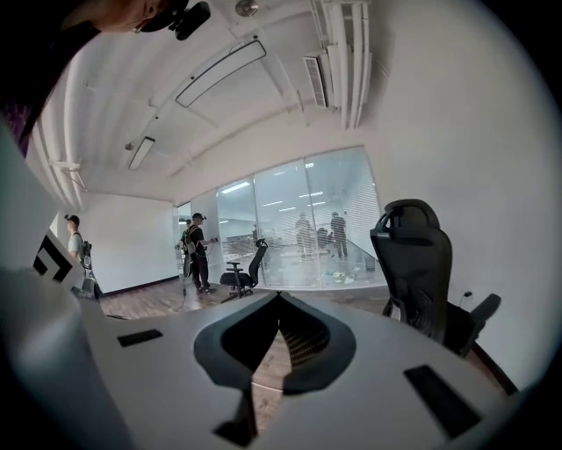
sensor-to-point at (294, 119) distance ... 2.3 meters
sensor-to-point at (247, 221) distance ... 2.7 meters
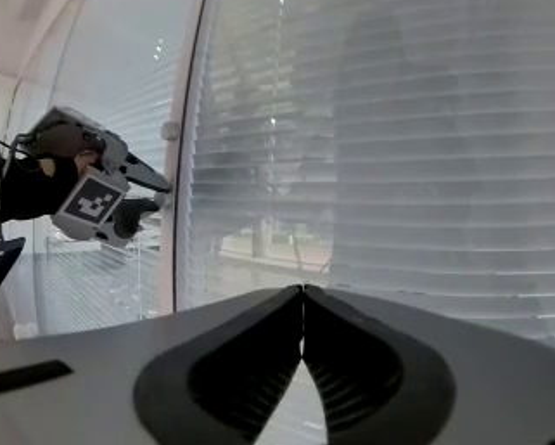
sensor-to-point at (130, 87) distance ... 0.5 meters
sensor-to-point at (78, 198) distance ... 0.2 meters
